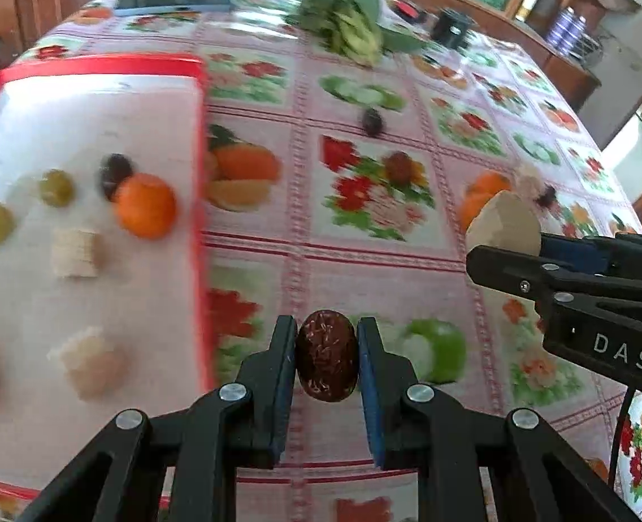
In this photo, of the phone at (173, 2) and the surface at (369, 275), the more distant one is the phone at (173, 2).
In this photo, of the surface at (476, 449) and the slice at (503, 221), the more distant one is the slice at (503, 221).
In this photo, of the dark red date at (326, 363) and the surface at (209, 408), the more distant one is the dark red date at (326, 363).
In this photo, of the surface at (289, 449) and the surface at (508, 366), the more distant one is the surface at (508, 366).
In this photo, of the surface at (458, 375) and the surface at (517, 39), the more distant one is the surface at (517, 39).
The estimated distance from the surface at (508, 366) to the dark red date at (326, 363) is 6.1 in.
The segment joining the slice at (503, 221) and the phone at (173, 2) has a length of 17.7 in.
